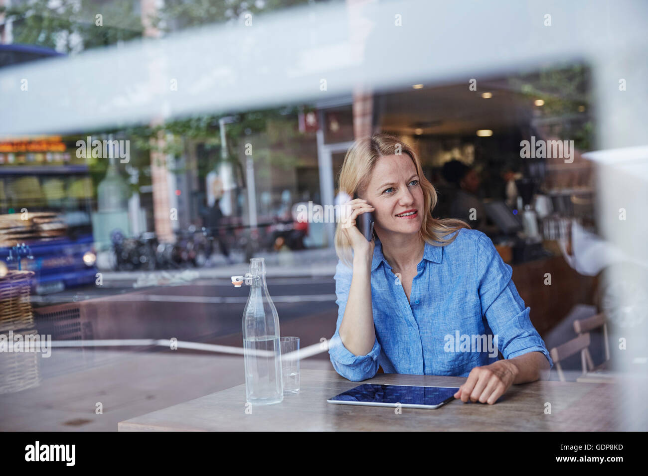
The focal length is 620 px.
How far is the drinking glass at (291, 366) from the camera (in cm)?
162.1
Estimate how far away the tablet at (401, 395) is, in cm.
146.3
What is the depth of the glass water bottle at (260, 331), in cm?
155.8
